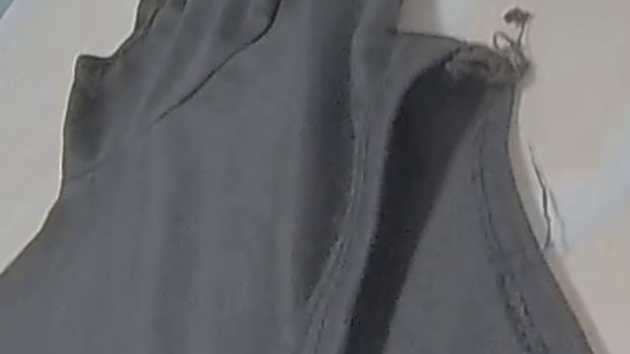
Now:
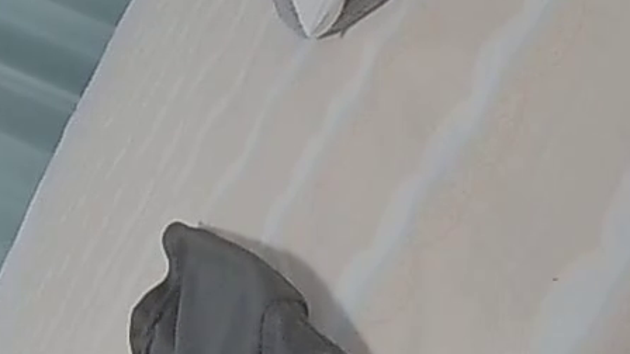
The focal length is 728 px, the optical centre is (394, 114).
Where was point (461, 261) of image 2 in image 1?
out of view
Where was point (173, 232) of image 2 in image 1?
out of view
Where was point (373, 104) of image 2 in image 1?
out of view
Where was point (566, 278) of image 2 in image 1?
out of view
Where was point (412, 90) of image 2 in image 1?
out of view
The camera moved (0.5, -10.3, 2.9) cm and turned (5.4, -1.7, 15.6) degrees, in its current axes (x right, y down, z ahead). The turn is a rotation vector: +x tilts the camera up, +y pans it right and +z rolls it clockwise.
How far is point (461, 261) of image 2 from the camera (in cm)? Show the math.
In image 1: out of view, so can't triangulate
Depth by eye ≈ 19.4 cm
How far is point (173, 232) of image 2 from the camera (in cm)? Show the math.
In image 1: out of view, so can't triangulate
Depth by eye ≈ 37.4 cm
